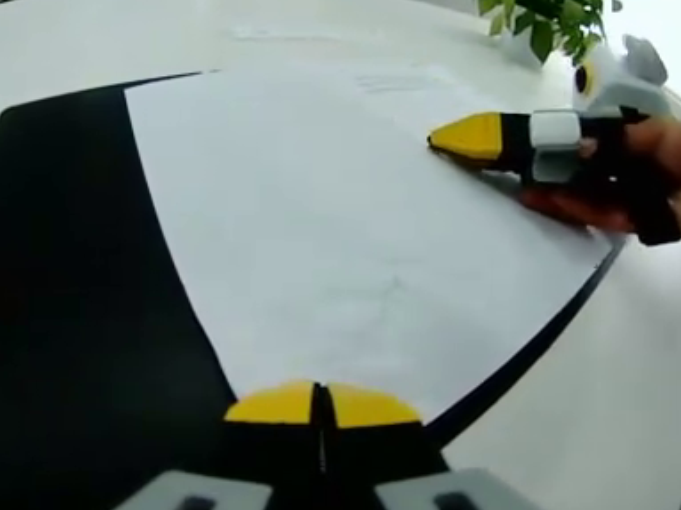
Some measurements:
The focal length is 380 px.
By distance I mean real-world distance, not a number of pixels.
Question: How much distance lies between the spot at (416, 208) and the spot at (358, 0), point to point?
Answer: around 82.4 cm

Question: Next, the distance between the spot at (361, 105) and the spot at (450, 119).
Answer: around 8.3 cm

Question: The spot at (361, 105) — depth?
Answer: around 28.1 cm

